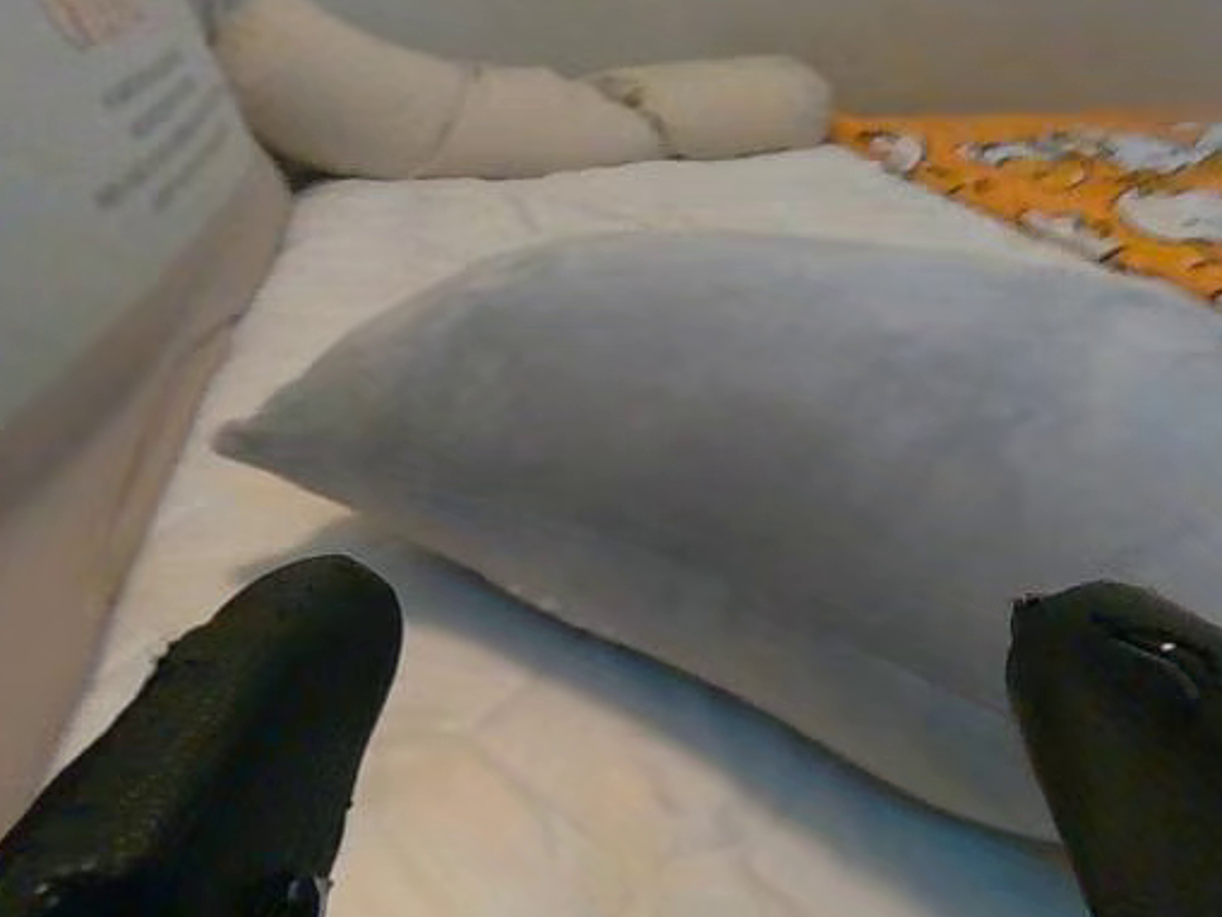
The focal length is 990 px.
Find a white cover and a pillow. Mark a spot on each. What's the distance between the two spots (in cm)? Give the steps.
White cover: pixel (615, 894), depth ~ 30.5 cm
Pillow: pixel (776, 462), depth ~ 27.9 cm
Gap in the image plane ~ 13.8 cm
Depth gap = 30.5 - 27.9 = 2.6 cm
Distance = sqrt(gap in the image plane**2 + depth gap**2) = sqrt(13.8**2 + 2.6**2) = 14.0 cm
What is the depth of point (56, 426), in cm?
42.4
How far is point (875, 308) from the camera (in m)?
0.299
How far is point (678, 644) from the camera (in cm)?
32.2
